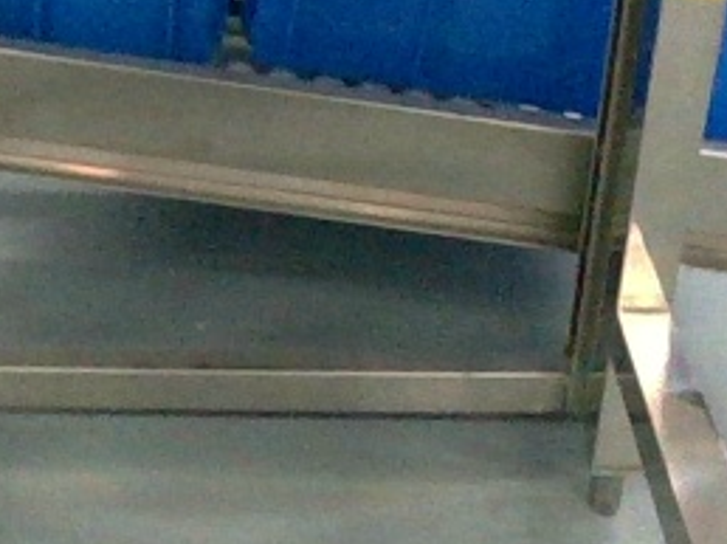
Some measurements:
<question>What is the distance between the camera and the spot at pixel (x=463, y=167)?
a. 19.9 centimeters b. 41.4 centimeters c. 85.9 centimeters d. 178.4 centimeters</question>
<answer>c.</answer>
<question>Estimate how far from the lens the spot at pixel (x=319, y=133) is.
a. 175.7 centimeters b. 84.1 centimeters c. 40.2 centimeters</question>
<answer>b.</answer>
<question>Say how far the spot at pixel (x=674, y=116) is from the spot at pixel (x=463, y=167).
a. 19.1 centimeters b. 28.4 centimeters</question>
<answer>a.</answer>
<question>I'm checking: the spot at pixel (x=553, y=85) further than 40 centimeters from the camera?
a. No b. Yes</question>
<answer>b.</answer>
